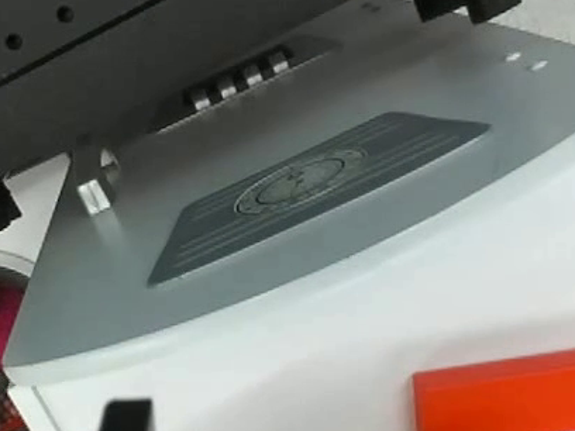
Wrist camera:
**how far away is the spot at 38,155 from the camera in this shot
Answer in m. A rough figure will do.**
about 0.49 metres

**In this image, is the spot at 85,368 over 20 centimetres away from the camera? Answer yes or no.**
yes

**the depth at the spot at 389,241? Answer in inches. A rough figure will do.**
about 13 inches

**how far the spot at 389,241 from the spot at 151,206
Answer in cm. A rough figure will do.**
about 18 centimetres

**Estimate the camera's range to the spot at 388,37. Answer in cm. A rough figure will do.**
about 62 centimetres

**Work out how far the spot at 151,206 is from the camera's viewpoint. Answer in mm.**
about 484 millimetres

